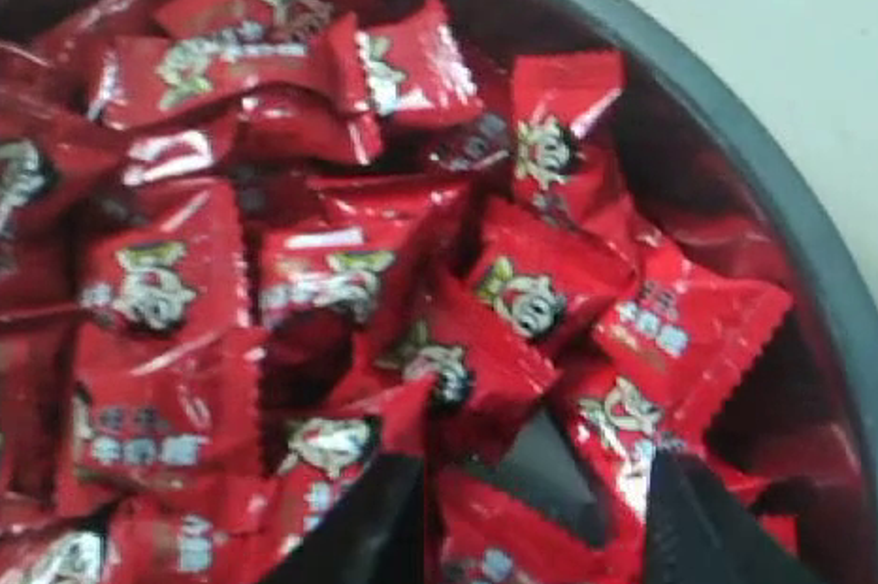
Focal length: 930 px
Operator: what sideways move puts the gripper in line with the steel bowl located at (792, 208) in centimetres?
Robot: Right: 4.1 centimetres.
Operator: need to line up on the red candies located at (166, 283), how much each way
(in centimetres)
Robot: Left: 5.7 centimetres, up: 1.9 centimetres.
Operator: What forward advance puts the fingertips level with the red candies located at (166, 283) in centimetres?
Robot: 3.4 centimetres.
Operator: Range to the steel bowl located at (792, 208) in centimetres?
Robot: 14.7 centimetres.
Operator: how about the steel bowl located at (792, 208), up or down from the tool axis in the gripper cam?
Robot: Up.
